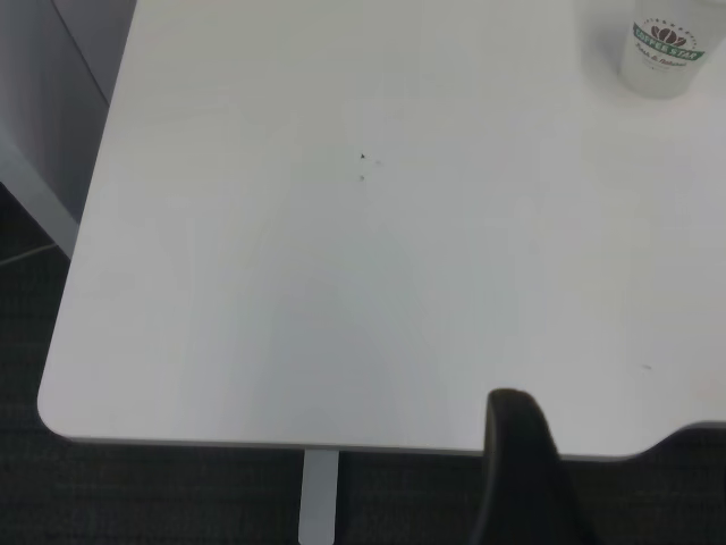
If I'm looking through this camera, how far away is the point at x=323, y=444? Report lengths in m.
It's roughly 0.460 m from the lens.
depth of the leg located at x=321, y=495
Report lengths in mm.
The leg located at x=321, y=495 sits about 1349 mm away.
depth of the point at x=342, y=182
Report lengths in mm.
It's about 549 mm away.
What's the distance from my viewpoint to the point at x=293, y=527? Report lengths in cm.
I'd estimate 135.9 cm.
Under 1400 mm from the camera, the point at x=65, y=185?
Yes.
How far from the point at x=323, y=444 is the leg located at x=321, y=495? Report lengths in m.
0.943 m
